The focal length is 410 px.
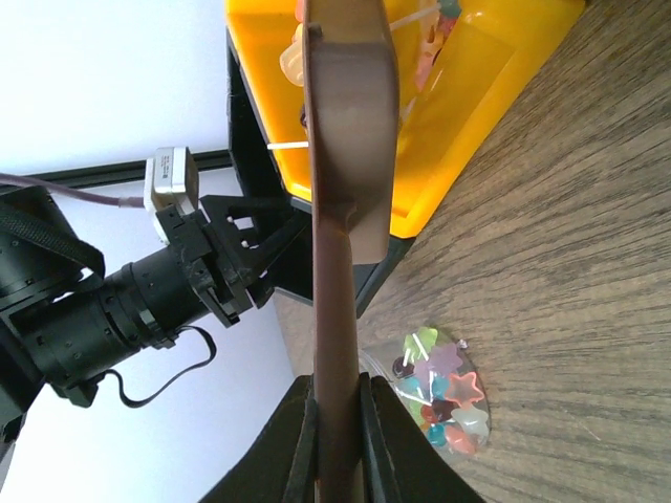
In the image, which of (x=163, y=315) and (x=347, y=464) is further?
(x=163, y=315)

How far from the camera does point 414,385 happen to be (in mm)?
263

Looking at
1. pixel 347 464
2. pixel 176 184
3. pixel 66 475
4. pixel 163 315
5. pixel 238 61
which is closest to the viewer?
pixel 347 464

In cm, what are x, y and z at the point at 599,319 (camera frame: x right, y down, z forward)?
(9.9, 2.5, 15.0)

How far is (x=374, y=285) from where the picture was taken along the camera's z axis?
0.253m

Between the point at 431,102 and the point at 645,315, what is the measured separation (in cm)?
10.2

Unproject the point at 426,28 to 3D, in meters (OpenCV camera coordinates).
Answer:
(0.042, -0.101, 0.183)

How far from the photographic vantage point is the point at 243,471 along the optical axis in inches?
2.21

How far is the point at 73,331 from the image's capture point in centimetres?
25.4

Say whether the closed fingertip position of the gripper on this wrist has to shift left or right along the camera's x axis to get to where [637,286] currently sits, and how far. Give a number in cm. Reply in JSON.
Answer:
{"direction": "right", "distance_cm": 10.0}

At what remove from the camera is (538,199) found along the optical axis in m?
0.164

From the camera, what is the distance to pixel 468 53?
128 millimetres

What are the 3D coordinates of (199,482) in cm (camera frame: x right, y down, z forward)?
(-22.5, 38.9, 68.2)

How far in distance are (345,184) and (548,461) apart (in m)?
0.170

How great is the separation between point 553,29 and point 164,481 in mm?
786

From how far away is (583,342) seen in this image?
0.158 metres

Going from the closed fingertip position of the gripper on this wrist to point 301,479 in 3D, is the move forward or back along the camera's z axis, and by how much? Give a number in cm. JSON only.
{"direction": "back", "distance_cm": 3.9}

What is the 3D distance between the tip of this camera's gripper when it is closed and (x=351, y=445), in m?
0.021

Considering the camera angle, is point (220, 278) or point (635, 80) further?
point (220, 278)

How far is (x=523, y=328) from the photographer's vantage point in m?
0.186

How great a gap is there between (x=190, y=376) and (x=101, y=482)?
203 mm

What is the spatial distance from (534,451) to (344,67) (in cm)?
19.8

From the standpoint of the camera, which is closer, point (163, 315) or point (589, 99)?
point (589, 99)

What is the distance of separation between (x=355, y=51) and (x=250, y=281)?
7.76 inches

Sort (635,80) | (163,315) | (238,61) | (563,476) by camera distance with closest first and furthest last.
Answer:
(635,80)
(563,476)
(238,61)
(163,315)

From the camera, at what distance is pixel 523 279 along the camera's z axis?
0.180m

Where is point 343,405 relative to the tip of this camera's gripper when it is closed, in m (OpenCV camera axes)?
(0.000, -0.005, -0.018)
